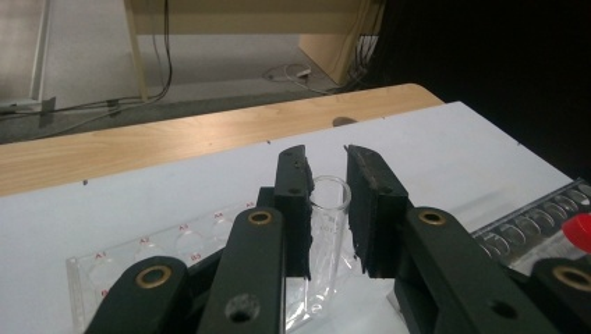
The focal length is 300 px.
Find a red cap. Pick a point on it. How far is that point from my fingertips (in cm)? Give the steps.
Where the fingertips would meet: at (321, 187), depth ≈ 11.4 cm
Red cap: at (577, 226), depth ≈ 17.3 cm
Forward = object depth - fingertip depth = 17.3 - 11.4 = 5.9 cm
Right of the fingertips ≈ 15.3 cm
Down from the fingertips ≈ 2.7 cm
Total distance = √(forward² + right² + down²) = √(5.9² + 15.3² + 2.7²) = 16.6 cm
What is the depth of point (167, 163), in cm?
33.0
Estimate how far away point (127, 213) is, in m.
0.278
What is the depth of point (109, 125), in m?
1.351
